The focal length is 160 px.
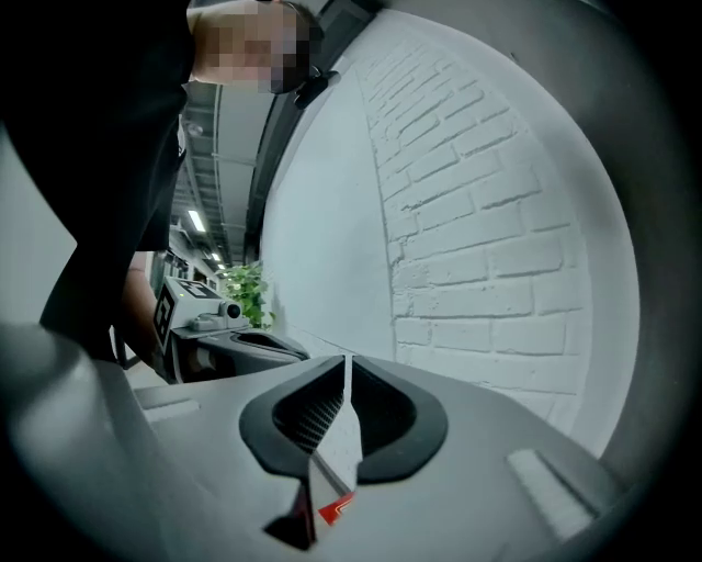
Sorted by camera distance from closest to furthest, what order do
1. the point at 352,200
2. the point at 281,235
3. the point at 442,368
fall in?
the point at 442,368 < the point at 352,200 < the point at 281,235

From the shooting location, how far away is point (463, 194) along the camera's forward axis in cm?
26.3

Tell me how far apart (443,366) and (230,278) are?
62.30 inches

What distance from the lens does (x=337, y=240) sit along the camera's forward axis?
625 millimetres

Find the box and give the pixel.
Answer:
(336, 506)

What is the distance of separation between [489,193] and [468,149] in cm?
10.8

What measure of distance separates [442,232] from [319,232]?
0.577 metres

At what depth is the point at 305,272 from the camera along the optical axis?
902 mm

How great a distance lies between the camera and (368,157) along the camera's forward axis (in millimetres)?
481

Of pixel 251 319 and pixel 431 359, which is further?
pixel 251 319

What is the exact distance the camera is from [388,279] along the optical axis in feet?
1.375

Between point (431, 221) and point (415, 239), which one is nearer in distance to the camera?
point (431, 221)

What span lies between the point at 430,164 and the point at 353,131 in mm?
454

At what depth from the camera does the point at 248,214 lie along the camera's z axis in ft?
10.165

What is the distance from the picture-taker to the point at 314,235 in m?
0.814

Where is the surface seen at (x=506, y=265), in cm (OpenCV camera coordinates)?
(25.0, -2.3, 21.2)

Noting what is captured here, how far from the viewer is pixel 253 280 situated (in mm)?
1336

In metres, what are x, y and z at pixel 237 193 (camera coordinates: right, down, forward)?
(-1.937, -1.442, 2.279)
